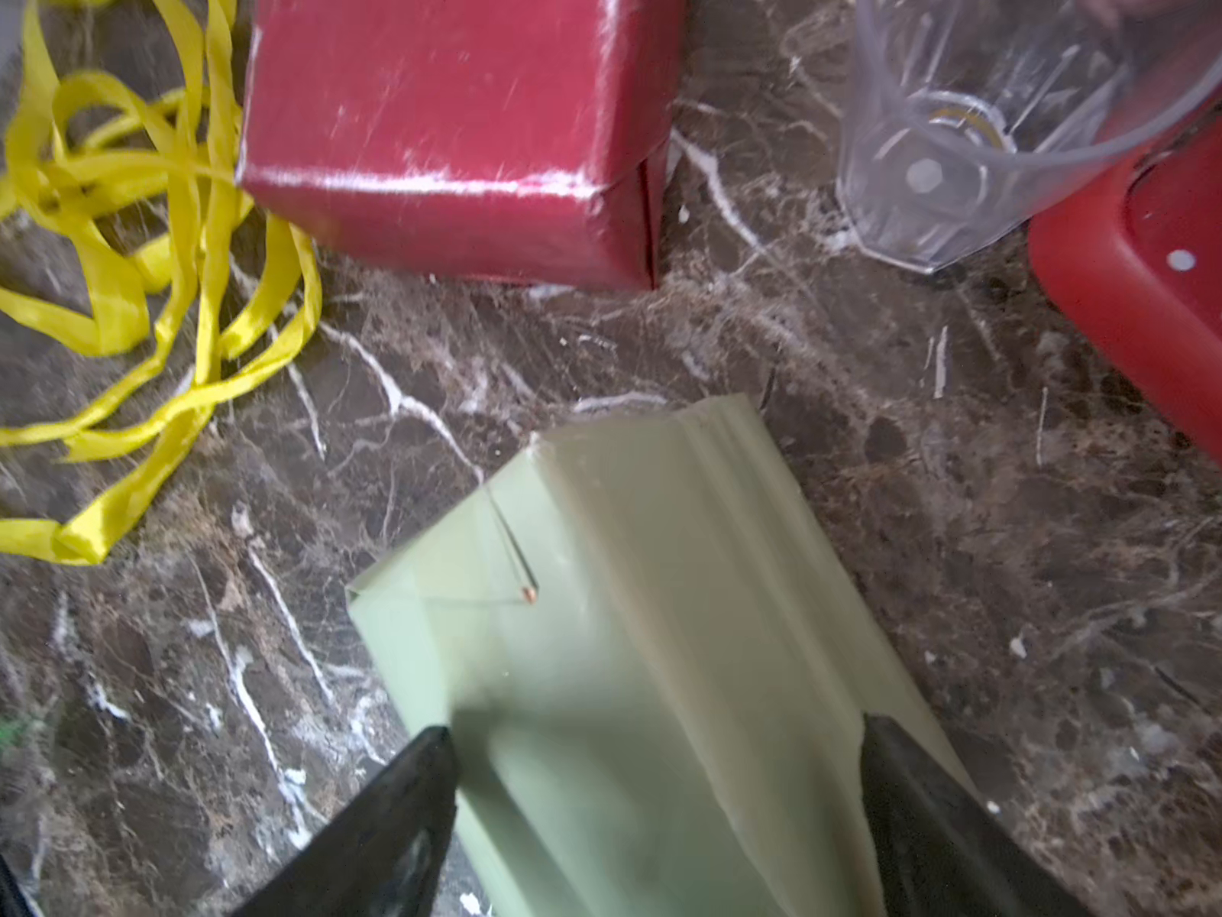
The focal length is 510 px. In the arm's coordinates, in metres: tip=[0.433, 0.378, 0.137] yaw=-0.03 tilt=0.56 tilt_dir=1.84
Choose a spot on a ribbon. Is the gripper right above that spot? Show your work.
Ribbon: at (66, 183)
Where the gripper would land: (658, 748)
Gap right in the image ≈ -0.332 m
Gap up in the image ≈ 0.190 m
Image right, in the arm's axes = (cos(yaw), sin(yaw)) = (cos(-0.03), sin(-0.03)) = (1.000, -0.030)
Image up, in the arm's axes = (-sin(yaw), cos(yaw)) = (0.030, 1.000)
Move = gap right × image right + gap up × image up = -0.332 × (1.000, -0.030) + 0.190 × (0.030, 1.000) = (-0.326, 0.200) m
Goal = tip + move = (0.433, 0.378) + (-0.326, 0.200) = (0.107, 0.578) m
Distance to move = √((-0.326)² + 0.200²) = 0.382 m
Lined up (within 0.02 m)? 0.382 ≥ 0.02, so no
